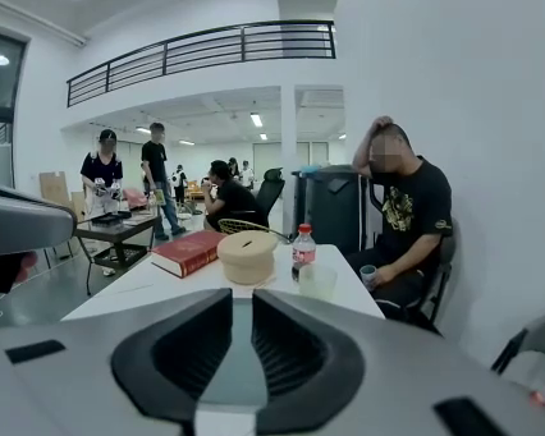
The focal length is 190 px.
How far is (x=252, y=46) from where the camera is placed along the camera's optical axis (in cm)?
255.1

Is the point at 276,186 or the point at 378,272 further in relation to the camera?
the point at 276,186

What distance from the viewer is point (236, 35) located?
2482mm

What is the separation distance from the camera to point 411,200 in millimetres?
860

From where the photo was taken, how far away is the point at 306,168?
1.451 meters

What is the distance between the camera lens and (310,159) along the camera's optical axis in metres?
6.413

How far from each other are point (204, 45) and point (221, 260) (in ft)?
12.976

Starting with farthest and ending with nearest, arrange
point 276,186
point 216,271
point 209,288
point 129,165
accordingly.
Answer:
point 129,165
point 276,186
point 216,271
point 209,288

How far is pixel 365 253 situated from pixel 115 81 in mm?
5108

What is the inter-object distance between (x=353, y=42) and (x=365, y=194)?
213.4 cm

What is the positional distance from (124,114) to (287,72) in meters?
3.533

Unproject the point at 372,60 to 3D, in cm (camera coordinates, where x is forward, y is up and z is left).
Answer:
(154.8, 159.3, -112.1)

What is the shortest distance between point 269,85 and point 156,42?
8.468 feet

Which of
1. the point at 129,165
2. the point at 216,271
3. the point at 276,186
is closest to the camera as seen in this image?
the point at 216,271

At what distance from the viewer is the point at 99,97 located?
103.29 inches

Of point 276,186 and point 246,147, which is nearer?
point 276,186

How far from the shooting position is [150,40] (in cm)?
243.6

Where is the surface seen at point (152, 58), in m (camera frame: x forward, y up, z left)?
(2.542, 3.125, 2.269)

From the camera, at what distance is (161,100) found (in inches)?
105.25

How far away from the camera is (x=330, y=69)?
98.13 inches

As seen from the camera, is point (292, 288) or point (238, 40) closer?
point (292, 288)

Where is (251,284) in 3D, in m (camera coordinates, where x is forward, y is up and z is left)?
(0.519, -0.184, 0.055)

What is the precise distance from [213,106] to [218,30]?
153.5 cm
